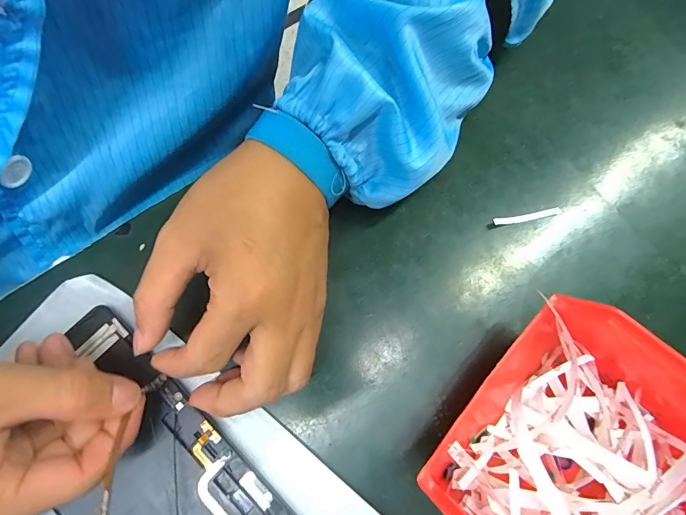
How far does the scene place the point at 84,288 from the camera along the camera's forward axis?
0.786 ft

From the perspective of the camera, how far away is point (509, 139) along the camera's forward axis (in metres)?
0.283

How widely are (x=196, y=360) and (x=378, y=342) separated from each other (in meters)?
0.107

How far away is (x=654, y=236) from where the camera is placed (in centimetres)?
26.2

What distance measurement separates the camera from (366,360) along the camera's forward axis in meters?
0.239

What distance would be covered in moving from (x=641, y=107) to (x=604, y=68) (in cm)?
4.4

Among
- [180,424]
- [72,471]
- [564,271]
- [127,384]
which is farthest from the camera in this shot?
[564,271]

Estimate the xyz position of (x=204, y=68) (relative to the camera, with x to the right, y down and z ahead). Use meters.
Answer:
(-0.080, -0.110, 0.230)

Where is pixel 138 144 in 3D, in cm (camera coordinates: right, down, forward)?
(-12.7, -7.0, 24.7)

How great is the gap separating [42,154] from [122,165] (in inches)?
1.63

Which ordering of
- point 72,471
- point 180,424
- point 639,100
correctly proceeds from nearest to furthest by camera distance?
point 72,471 < point 180,424 < point 639,100

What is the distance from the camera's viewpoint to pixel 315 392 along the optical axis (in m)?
0.234

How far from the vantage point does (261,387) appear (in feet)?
0.612

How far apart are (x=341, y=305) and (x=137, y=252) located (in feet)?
0.449

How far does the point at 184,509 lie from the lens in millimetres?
213

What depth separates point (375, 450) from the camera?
0.743 ft

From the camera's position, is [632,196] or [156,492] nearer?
[156,492]

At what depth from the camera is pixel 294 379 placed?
0.202 meters

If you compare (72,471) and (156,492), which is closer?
(72,471)

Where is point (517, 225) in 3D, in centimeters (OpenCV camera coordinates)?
(11.5, -2.1, 26.2)

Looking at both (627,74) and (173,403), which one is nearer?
(173,403)

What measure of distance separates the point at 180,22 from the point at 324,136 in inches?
3.93
